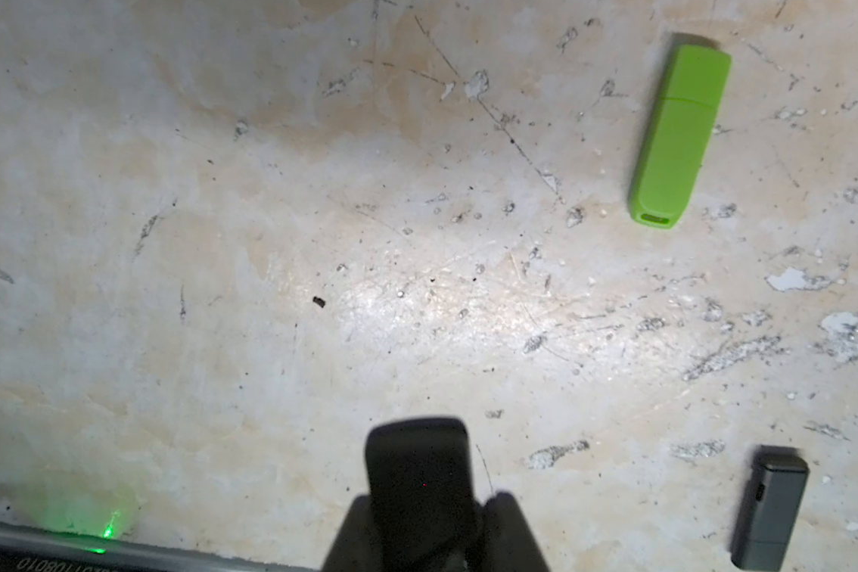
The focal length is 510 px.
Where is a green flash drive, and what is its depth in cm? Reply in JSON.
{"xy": [694, 83], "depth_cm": 17.0}
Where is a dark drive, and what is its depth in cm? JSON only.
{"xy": [779, 470], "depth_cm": 20.9}
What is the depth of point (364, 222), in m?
0.194
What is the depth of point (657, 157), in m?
0.177
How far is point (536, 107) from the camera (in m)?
0.182
